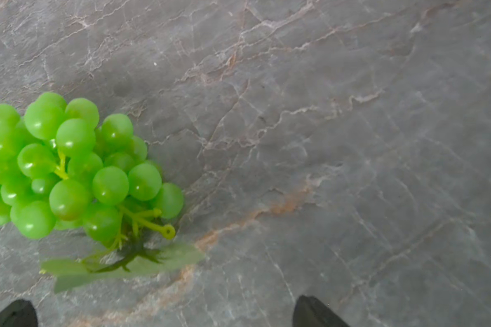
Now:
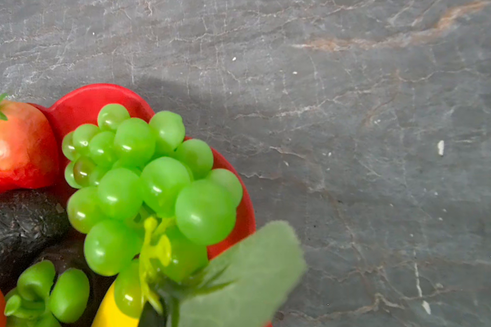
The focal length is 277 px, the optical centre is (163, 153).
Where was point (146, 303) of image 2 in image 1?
moved
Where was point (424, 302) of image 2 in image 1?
out of view
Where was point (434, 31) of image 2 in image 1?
[180, 284]
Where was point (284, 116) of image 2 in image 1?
out of view
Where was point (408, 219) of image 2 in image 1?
out of view
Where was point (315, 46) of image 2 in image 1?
out of view
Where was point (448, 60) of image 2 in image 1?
out of view
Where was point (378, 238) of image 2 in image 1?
out of view
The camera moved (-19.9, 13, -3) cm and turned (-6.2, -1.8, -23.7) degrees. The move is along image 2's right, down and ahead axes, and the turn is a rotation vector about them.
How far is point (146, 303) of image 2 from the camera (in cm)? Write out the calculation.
Match in image 1: it moved, so can't triangulate
Depth by eye ≈ 8.9 cm
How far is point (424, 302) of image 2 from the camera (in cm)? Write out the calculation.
Match in image 1: out of view, so can't triangulate
Depth by eye ≈ 15.6 cm
